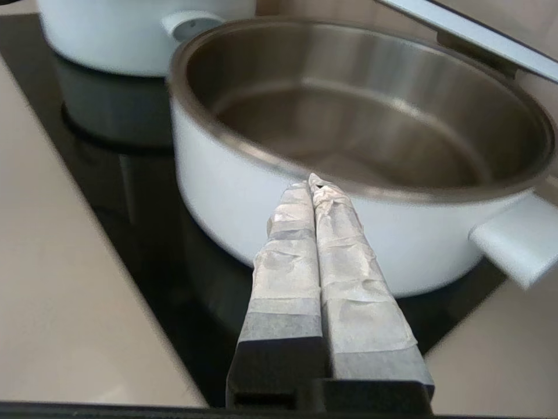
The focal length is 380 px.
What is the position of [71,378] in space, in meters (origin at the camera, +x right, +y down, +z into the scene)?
(-0.129, 0.104, 0.230)

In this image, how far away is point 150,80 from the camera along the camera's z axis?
0.533 m

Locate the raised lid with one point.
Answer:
(495, 47)

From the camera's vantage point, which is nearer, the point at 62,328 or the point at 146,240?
the point at 62,328

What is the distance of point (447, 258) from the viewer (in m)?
0.268

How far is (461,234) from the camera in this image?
25.0 cm

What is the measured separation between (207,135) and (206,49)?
15.5 centimetres

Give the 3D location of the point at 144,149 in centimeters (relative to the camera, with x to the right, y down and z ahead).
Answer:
(-14.5, -6.4, 40.5)

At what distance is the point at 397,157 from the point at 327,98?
0.117 metres

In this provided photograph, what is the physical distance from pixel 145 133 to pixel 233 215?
0.717 ft

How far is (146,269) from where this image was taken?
29.2 cm

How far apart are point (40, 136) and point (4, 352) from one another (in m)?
0.253

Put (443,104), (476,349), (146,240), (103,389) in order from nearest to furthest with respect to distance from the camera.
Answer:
(103,389) < (476,349) < (146,240) < (443,104)

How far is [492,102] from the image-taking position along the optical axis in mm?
374

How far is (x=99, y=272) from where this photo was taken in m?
0.285

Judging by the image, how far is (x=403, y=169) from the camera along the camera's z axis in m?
0.424

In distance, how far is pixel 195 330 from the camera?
25.8cm

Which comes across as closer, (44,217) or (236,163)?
(236,163)
